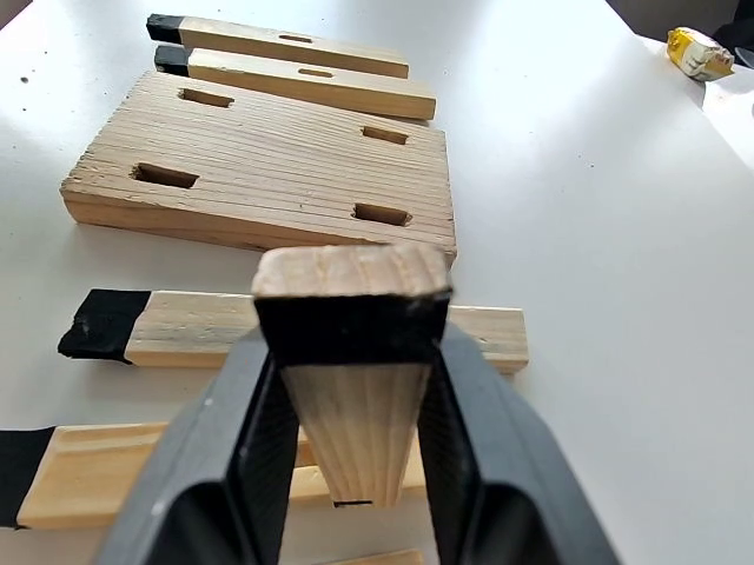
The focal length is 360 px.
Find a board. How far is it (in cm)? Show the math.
Pixel: (200, 161)
Edge pixels: (92, 143), (451, 200)
Size in pixels = √((451 - 92)² + (200 - 143)²) = 363 px
Real size ≈ 23.1 cm
Distance from the camera = focal length · real size / size in pixels = 360 · 23.1 / 363 = 22.9 cm
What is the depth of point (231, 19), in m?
0.38
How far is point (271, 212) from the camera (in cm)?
21.7
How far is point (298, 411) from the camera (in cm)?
8.6
